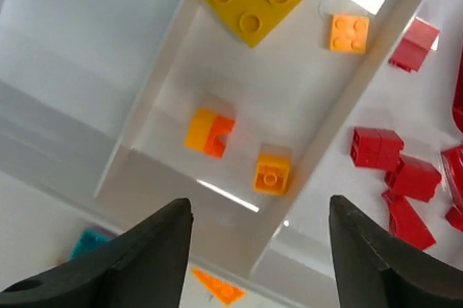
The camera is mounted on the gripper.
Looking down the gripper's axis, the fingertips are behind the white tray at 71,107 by 0.066 m.
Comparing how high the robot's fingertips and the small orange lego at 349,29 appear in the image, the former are lower.
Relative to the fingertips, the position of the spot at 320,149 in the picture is higher.
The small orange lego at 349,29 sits 0.087 m from the gripper's fingertips.
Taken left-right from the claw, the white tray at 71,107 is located 0.094 m to the left.
